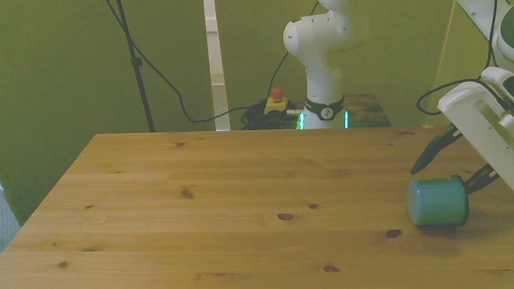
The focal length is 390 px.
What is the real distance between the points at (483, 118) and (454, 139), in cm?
5.1
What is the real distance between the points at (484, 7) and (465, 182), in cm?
32.4
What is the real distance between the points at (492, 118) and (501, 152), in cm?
5.7
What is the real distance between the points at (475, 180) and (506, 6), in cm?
32.3
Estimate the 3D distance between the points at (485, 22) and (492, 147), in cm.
25.4
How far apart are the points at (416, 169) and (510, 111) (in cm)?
15.9
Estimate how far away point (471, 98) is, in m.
0.587
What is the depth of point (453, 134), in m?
0.615
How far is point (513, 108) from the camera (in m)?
0.586
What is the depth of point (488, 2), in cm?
70.1
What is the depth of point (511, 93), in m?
0.564
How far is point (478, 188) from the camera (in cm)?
63.9
